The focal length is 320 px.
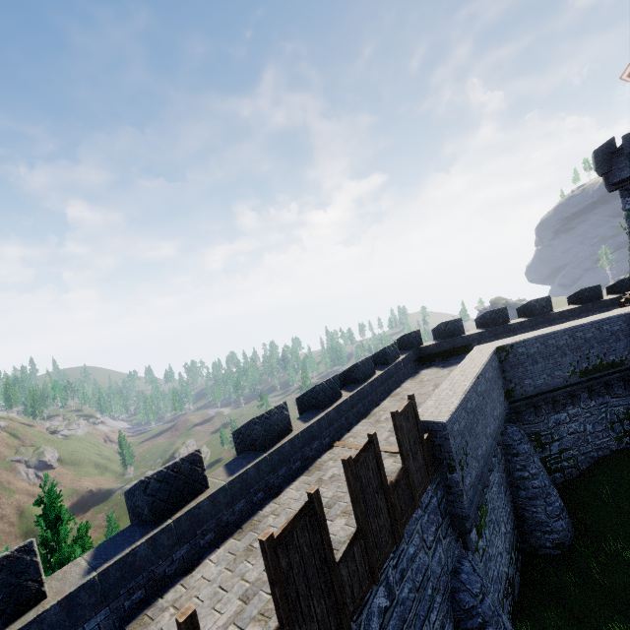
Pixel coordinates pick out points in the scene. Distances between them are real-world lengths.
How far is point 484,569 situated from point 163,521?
9.83m

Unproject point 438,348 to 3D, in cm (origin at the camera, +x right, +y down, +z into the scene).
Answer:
(716, 197, 1825)

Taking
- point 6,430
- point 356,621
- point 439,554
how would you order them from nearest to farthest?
1. point 356,621
2. point 439,554
3. point 6,430

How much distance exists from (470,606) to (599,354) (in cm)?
1334

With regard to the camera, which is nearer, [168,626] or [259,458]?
[168,626]

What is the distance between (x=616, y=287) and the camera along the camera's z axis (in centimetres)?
2055

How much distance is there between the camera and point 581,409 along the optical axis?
15.4m

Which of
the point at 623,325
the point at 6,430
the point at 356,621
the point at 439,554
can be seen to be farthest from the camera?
the point at 6,430

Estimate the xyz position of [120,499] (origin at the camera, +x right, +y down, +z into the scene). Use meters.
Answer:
(-42.32, 40.17, 68.56)

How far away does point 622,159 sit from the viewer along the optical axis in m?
21.7

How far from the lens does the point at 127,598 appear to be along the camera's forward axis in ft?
18.4

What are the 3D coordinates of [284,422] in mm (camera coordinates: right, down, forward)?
(-906, 3253, 9508)

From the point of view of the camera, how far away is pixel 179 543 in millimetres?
6410

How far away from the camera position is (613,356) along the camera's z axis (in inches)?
594

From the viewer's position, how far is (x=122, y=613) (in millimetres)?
5512

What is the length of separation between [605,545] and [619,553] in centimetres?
45

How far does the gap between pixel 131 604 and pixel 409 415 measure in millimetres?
6443

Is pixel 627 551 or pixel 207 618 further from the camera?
pixel 627 551

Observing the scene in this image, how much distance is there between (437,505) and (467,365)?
602 cm

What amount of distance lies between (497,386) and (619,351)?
24.0ft

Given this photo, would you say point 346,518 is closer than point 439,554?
Yes

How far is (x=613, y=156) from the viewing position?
871 inches

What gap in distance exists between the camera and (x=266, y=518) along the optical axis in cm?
748
